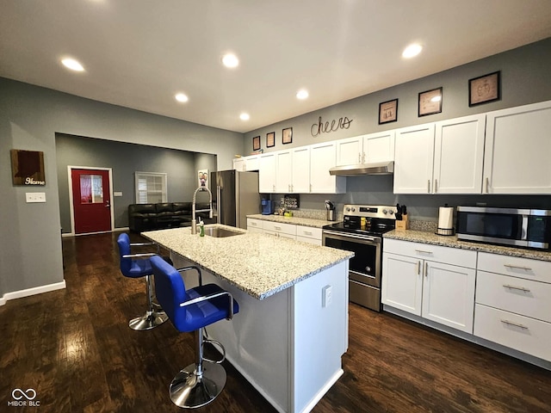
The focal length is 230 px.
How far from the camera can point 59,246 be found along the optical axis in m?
3.17

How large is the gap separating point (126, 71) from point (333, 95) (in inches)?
98.8

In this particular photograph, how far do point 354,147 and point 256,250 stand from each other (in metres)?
2.03

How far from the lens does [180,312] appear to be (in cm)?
125

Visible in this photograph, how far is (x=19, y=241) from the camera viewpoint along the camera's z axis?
2.87 metres

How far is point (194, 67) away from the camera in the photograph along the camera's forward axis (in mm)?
2420

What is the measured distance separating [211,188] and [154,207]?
141 inches

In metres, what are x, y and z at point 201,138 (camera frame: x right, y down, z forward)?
(-1.44, -1.31, 4.45)

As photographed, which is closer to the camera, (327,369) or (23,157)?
(327,369)

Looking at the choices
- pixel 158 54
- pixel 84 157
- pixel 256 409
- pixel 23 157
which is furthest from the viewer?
pixel 84 157

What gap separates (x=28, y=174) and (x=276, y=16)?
3437mm

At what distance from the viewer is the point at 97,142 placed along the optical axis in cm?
685

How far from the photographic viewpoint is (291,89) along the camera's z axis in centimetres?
298

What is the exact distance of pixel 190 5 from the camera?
64.0 inches

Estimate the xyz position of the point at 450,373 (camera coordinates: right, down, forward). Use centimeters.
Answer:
(130, 124, 171)

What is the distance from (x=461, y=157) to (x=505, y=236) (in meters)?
0.79

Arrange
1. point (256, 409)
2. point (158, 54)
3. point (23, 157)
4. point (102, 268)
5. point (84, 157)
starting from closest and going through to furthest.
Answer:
1. point (256, 409)
2. point (158, 54)
3. point (23, 157)
4. point (102, 268)
5. point (84, 157)

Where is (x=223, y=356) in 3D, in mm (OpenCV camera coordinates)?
(-420, 1212, 1854)

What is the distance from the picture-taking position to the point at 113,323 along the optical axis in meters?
2.35

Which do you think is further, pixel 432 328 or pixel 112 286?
pixel 112 286

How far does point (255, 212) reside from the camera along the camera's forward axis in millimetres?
4504

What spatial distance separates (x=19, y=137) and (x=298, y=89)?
11.4 feet

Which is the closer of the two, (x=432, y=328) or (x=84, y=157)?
(x=432, y=328)
